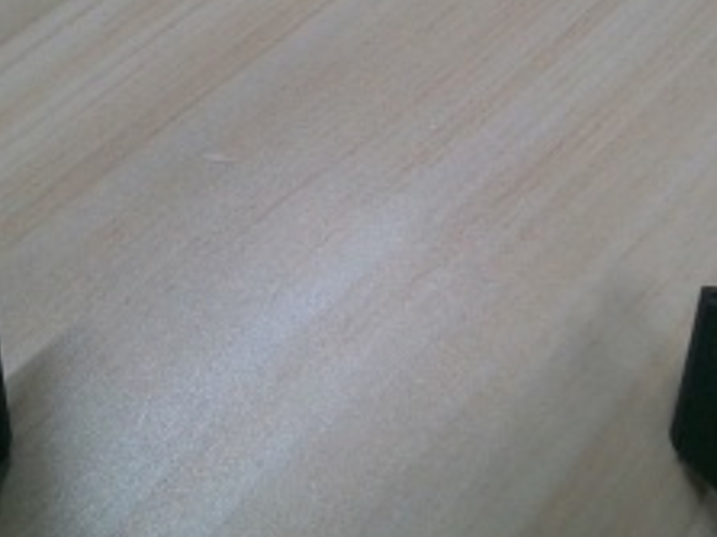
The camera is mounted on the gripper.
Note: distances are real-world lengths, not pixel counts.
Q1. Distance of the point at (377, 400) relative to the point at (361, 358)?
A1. 0.3 inches

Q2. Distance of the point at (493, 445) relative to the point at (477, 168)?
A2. 2.0 inches

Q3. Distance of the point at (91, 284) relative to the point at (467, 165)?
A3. 2.8 inches

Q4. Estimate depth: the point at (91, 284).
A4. 4.5 inches

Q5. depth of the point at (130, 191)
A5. 4.8 inches

